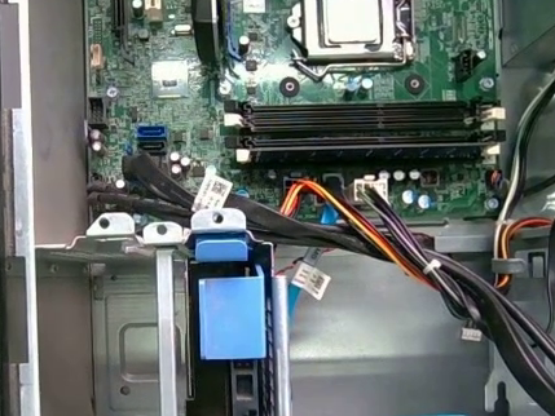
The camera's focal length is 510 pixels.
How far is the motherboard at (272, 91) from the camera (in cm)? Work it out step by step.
Physical size ≈ 24.4 cm
Edge pixels: (87, 91), (497, 91)
Size in pixels = 497 − 87 = 410 px
Depth = focal length × physical size ÷ size in pixels = 510 × 24.4 ÷ 410 = 30.4 cm
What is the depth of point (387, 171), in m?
0.299
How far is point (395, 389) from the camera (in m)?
0.321
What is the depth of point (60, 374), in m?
0.242
